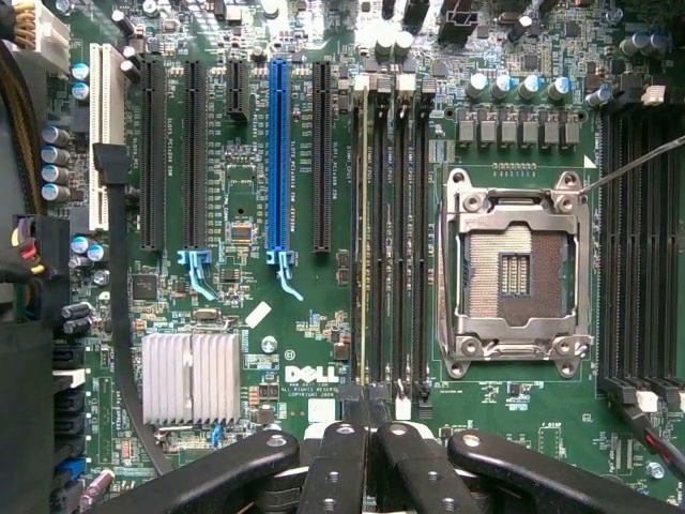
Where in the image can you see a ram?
(365, 237)

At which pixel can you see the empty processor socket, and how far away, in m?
(517, 272), 0.211 m

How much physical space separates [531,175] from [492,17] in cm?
8.2

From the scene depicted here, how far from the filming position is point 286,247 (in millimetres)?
202

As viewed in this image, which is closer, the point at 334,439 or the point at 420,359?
the point at 334,439

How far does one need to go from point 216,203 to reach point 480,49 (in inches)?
6.06

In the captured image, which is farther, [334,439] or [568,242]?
[568,242]

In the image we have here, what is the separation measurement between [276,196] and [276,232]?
17mm

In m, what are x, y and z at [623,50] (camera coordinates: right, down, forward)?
(0.144, -0.108, 0.212)

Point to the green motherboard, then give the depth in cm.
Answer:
[268, 344], 21.0 cm

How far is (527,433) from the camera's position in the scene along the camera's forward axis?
0.704 feet

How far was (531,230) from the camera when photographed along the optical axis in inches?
8.24

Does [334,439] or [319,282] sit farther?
[319,282]

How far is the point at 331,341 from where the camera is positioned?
0.212m

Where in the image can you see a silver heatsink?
[192, 375]

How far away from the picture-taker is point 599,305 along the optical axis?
0.214 meters

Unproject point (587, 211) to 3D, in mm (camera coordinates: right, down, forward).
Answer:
(124, -26, 212)

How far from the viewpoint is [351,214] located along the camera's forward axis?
210mm

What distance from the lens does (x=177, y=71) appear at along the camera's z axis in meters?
0.209

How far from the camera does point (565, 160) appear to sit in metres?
0.213

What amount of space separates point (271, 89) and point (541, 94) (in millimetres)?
135
